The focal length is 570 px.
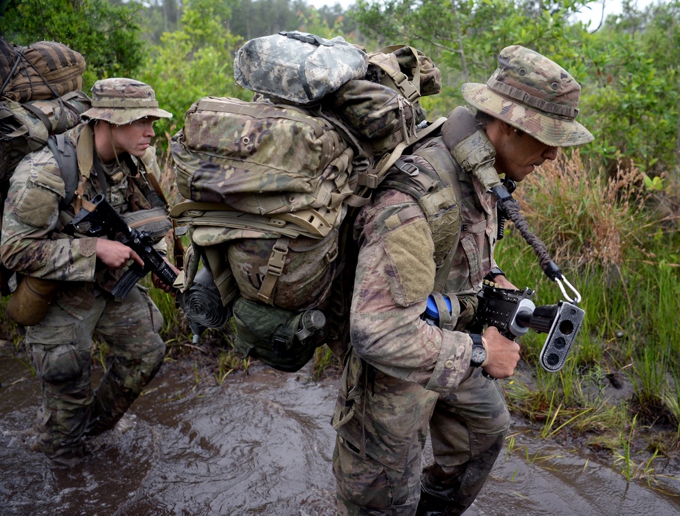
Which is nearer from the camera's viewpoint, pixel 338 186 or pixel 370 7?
pixel 338 186

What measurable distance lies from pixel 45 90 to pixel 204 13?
27.5ft

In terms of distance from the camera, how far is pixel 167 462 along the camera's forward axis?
12.2ft

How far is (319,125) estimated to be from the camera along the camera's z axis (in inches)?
77.1

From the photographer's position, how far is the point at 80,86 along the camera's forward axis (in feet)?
12.5

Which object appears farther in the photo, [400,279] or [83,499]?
[83,499]

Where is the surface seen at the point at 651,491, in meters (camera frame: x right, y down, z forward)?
(1.77, 1.33, 3.26)

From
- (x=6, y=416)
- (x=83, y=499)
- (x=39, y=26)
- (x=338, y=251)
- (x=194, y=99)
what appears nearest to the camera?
(x=338, y=251)

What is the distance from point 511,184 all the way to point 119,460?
9.82 feet

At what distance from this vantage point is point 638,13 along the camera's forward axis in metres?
10.3

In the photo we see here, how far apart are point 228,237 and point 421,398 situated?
1045mm

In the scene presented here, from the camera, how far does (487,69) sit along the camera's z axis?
7168mm

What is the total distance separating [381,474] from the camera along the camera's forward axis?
2.42 meters

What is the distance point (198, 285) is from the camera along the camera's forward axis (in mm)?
2359

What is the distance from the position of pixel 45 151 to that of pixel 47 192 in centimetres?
28

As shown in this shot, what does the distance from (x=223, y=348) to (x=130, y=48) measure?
11.4 feet

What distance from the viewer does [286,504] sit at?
3348 millimetres

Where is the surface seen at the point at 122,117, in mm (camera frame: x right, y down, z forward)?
(-1274, -823, 3365)

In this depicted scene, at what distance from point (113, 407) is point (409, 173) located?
2.76 metres

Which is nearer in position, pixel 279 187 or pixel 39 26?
pixel 279 187

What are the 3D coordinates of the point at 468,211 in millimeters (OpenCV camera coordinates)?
(516, -187, 2311)

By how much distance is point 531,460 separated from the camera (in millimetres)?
3588

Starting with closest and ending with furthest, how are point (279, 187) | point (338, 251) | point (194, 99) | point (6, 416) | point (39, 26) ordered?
1. point (279, 187)
2. point (338, 251)
3. point (6, 416)
4. point (39, 26)
5. point (194, 99)
